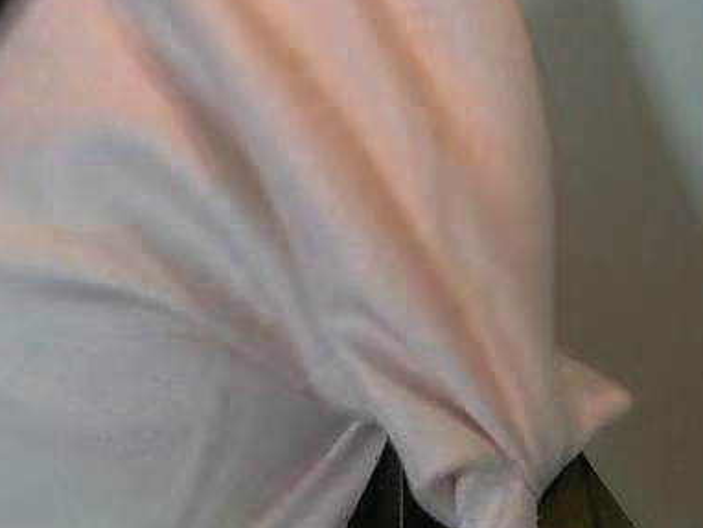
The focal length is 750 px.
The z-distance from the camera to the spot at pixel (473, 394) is 75 millimetres.
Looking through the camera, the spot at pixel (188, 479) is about 117 millimetres away.
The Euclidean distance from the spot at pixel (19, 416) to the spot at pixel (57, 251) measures 28 millimetres.
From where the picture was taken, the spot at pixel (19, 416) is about 123 millimetres away.
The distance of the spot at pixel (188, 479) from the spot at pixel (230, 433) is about 11 millimetres.
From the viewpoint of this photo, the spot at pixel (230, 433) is 114 millimetres away.
